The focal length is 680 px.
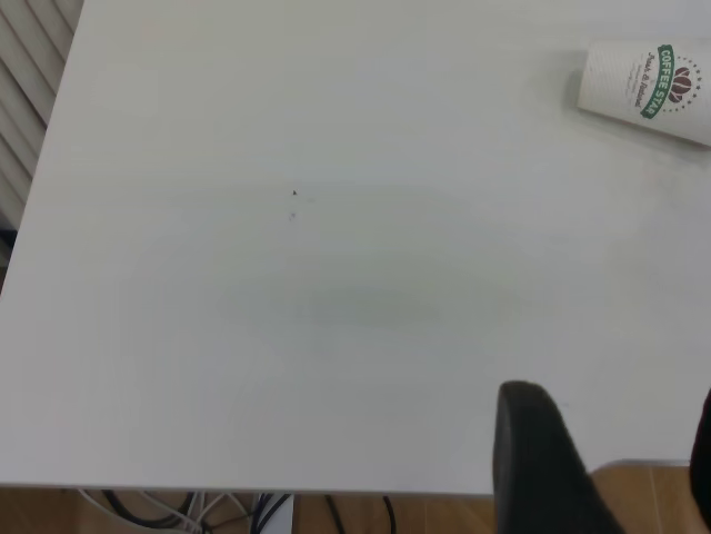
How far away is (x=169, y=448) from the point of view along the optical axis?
477 mm

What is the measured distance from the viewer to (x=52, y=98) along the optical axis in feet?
2.74

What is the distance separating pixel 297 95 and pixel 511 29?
20.7cm

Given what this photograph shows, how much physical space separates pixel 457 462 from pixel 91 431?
25.6 cm

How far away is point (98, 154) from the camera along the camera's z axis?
1.909ft

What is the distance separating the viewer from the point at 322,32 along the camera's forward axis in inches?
24.96

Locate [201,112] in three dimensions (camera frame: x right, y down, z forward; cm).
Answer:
(-14.1, -14.2, 59.8)

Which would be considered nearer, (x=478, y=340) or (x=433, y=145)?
(x=478, y=340)

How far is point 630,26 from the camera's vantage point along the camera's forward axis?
628 millimetres

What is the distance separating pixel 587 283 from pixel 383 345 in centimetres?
16.3

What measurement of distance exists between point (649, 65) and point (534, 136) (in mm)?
101

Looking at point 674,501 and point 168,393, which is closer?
point 168,393

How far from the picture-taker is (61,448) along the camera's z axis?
478 mm

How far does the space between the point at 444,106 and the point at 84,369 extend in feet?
1.19

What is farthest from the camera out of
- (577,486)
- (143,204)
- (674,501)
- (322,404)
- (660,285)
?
(674,501)

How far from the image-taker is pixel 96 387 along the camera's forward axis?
1.627 ft

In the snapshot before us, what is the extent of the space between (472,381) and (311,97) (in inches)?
11.31

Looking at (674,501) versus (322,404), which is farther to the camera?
(674,501)

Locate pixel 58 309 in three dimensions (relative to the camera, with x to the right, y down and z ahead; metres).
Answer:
(-0.232, 0.026, 0.522)

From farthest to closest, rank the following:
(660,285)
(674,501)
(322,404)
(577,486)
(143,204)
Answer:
1. (674,501)
2. (143,204)
3. (660,285)
4. (322,404)
5. (577,486)

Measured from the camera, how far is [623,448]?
46.9 centimetres

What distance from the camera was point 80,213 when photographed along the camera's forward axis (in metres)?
0.56

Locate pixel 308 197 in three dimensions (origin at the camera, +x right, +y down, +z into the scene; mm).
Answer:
(-45, -64, 559)
